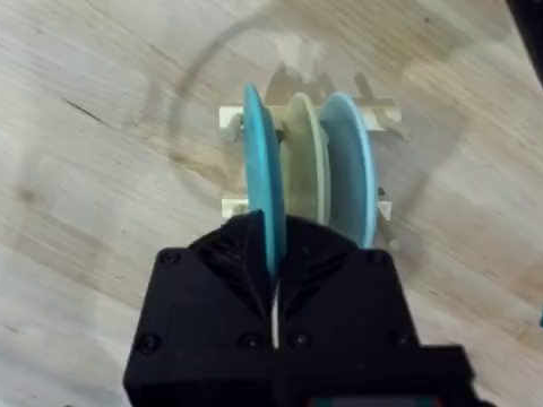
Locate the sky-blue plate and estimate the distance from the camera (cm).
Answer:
[351,164], 21.8 cm

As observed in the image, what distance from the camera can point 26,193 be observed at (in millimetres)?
320

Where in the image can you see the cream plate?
(302,148)

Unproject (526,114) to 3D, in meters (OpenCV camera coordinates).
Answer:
(0.185, -0.065, 0.300)

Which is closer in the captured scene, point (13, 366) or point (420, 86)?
point (420, 86)

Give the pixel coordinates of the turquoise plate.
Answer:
(264,170)

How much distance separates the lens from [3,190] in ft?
1.048

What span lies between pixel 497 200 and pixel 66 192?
33.5 centimetres

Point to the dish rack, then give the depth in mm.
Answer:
[234,118], 283 mm

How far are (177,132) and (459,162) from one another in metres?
0.213

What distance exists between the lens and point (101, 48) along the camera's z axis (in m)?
0.284

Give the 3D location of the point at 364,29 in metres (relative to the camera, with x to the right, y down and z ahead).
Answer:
(0.063, -0.118, 0.280)

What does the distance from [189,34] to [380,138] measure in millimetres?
155

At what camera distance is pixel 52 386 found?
0.386 m

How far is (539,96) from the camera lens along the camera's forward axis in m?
0.295

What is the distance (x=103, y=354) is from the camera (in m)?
0.373

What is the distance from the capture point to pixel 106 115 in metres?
0.300

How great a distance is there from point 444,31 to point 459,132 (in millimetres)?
73

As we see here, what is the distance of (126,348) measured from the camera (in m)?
0.371

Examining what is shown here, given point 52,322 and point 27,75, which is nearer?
point 27,75

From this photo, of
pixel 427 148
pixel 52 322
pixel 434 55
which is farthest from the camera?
pixel 52 322
